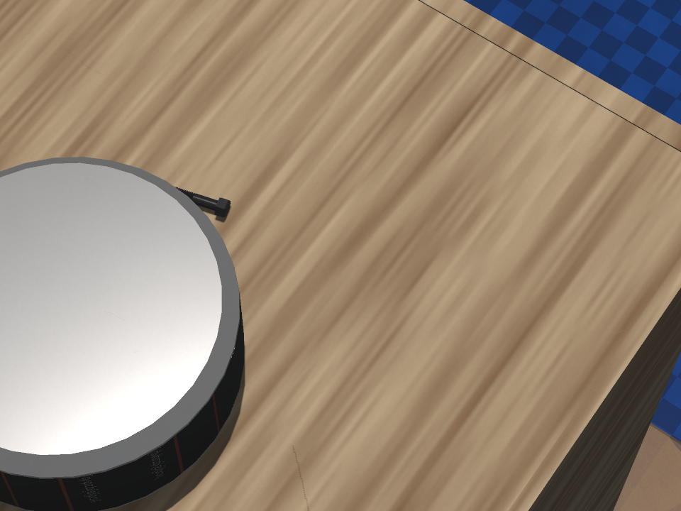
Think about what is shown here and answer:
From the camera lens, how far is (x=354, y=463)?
0.457 m

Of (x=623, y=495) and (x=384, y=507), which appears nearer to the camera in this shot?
(x=384, y=507)

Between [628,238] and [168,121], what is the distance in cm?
12.9

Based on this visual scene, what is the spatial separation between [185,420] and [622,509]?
0.400 metres

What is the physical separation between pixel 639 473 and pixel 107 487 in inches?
16.11

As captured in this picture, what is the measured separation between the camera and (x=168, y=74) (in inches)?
19.99

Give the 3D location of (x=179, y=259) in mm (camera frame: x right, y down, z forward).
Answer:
(-39, 1, 443)

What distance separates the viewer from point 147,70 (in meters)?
0.508

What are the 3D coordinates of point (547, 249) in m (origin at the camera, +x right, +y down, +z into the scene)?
(0.055, -0.002, 0.484)

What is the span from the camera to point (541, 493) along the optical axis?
0.457m

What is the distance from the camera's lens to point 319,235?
48.6 centimetres

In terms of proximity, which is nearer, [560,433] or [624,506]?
[560,433]

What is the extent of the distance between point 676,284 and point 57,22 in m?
0.186

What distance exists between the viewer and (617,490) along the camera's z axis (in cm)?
69.5

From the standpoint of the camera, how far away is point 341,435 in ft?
1.511

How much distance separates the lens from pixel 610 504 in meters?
0.704

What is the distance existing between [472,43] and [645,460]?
336 millimetres

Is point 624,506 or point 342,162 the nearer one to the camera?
point 342,162

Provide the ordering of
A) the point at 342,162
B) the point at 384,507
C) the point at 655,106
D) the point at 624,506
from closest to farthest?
the point at 384,507 < the point at 342,162 < the point at 624,506 < the point at 655,106

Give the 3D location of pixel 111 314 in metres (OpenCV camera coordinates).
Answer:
(-0.055, 0.014, 0.437)

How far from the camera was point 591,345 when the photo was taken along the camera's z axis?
1.548ft

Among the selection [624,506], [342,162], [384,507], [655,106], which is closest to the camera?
[384,507]

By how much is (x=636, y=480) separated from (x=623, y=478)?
0.359ft
